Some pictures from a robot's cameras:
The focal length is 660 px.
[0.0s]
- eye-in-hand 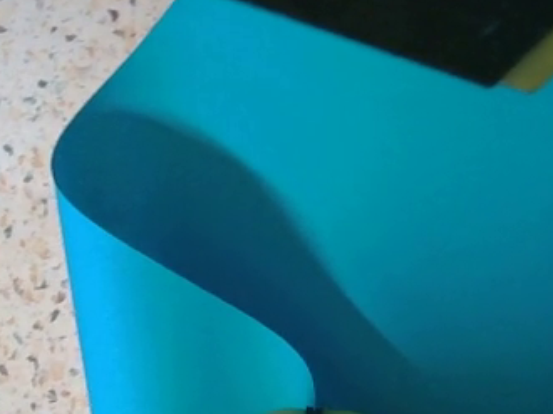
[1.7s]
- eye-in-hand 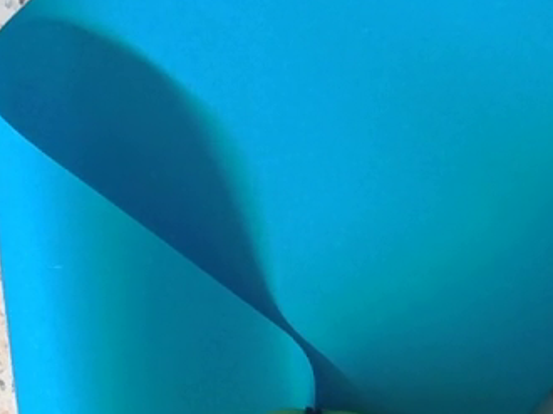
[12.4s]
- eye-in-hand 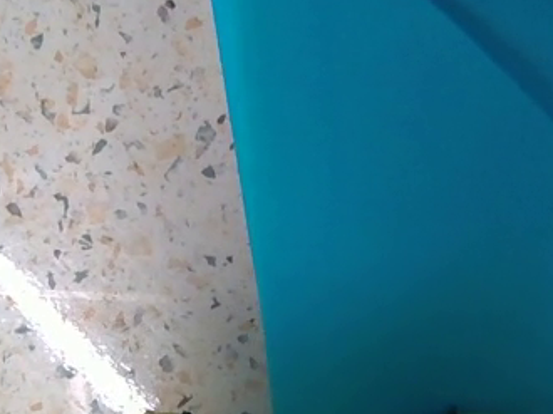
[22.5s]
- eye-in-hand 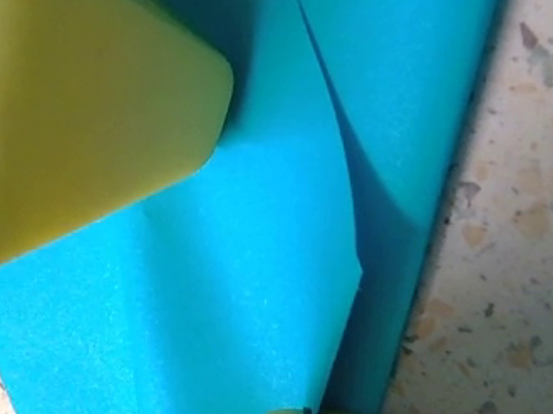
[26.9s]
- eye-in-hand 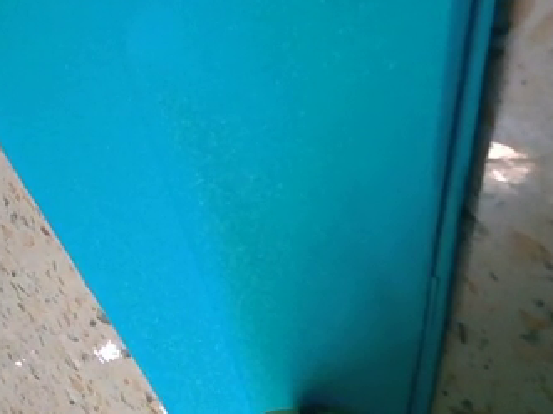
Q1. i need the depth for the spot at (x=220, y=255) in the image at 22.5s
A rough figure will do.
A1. ~9 cm

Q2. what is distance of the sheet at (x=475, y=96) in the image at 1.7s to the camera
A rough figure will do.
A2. ~8 cm

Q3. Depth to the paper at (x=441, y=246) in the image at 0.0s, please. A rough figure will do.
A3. ~9 cm

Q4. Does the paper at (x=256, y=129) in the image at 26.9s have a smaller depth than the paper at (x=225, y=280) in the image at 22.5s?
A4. yes

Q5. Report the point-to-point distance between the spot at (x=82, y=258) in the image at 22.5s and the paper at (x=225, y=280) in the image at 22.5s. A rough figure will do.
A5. ~3 cm

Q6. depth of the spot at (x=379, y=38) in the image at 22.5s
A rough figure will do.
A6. ~7 cm

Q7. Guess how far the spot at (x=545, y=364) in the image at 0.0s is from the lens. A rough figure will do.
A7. ~9 cm

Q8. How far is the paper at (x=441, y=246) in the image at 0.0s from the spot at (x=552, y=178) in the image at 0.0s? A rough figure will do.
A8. ~2 cm

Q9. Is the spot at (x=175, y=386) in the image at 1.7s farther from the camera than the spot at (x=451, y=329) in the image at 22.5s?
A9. yes

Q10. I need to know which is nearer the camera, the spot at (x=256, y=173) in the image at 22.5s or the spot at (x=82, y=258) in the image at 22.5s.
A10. the spot at (x=256, y=173) in the image at 22.5s

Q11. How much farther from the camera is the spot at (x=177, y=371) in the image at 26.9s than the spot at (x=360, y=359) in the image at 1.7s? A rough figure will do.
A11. 2 cm

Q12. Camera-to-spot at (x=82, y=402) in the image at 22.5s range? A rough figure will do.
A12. ~13 cm

